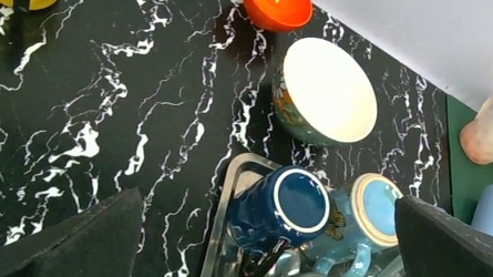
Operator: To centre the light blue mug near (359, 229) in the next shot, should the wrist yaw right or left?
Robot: right
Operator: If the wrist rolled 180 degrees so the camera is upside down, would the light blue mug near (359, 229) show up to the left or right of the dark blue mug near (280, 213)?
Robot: left
